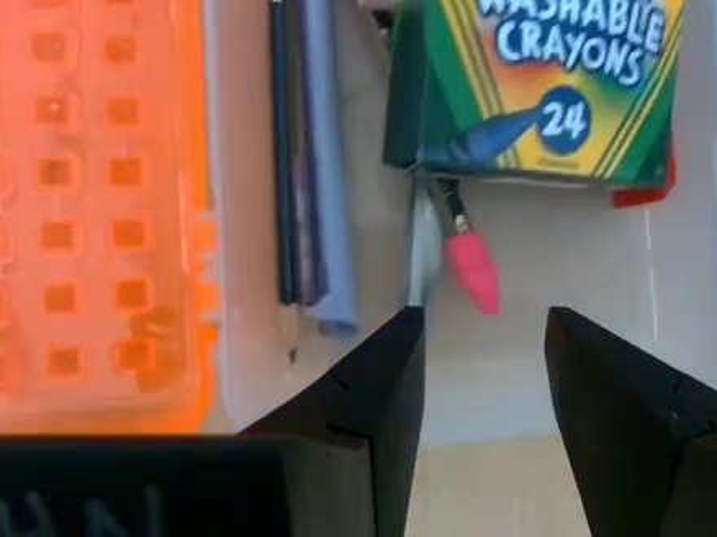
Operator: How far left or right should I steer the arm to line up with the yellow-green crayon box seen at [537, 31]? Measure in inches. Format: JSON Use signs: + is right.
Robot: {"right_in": 0.6}
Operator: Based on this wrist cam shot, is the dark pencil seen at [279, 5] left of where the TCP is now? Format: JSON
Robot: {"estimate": true}
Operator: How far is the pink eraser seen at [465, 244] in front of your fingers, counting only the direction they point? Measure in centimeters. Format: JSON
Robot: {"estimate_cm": 4.7}
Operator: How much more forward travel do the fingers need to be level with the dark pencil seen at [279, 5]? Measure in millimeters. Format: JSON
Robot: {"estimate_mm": 65}
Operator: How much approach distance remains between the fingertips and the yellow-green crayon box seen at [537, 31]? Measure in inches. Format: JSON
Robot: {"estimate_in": 1.7}
